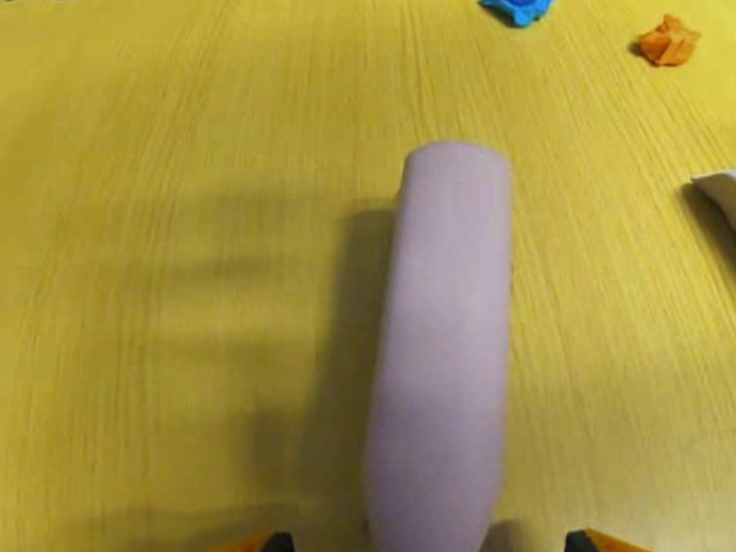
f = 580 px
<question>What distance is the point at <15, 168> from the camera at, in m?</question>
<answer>~0.296 m</answer>
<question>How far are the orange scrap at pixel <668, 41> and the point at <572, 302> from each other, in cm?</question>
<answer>~20.9 cm</answer>
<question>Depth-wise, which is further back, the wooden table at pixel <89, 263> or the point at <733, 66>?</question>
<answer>The point at <733, 66></answer>
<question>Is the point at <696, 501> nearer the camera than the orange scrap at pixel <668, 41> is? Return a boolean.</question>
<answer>True</answer>
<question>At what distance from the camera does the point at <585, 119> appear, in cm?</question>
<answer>~27.4 cm</answer>
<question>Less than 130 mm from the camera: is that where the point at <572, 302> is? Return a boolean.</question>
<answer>False</answer>
